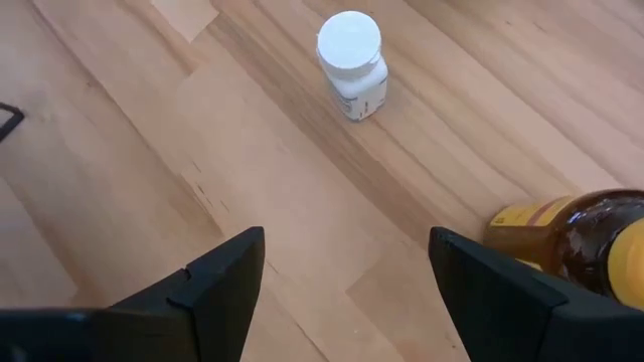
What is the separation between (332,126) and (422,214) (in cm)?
10.5

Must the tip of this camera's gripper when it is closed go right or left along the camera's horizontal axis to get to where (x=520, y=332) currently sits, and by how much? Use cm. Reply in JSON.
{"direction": "right", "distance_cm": 3.0}

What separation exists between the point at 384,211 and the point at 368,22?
0.140 metres

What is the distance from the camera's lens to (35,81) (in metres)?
0.338

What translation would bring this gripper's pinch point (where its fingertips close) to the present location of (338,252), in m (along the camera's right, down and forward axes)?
(0.005, 0.038, 0.157)

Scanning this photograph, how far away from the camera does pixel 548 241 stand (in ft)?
0.514

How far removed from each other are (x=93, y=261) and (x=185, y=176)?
119mm

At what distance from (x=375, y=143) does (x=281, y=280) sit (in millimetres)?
139

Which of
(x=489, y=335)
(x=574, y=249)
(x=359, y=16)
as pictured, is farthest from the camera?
(x=359, y=16)

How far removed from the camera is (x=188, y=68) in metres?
0.311

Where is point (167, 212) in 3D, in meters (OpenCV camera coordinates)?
(-0.138, 0.027, 0.295)

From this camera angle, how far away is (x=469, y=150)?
0.856ft

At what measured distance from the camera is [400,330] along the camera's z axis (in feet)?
0.823

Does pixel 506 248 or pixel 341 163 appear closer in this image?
pixel 506 248

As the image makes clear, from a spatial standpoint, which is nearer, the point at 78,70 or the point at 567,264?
the point at 567,264

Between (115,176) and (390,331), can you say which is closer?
(390,331)

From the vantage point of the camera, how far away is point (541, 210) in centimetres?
18.1

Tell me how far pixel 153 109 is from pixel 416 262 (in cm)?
27.7

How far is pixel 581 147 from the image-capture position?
24.8 centimetres

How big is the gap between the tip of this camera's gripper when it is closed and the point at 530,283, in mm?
54

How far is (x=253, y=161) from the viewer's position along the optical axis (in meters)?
0.288

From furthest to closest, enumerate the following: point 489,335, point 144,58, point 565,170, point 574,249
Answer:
1. point 144,58
2. point 565,170
3. point 574,249
4. point 489,335

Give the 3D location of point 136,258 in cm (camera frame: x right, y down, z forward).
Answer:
(-16.7, 6.9, 29.4)

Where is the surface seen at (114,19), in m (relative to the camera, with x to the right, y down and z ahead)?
(-0.213, -0.170, 0.333)

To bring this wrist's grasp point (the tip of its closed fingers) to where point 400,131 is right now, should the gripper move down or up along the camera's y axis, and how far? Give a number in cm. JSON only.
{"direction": "up", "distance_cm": 6.2}

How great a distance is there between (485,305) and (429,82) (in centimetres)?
23.4

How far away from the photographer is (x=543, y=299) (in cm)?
6.0
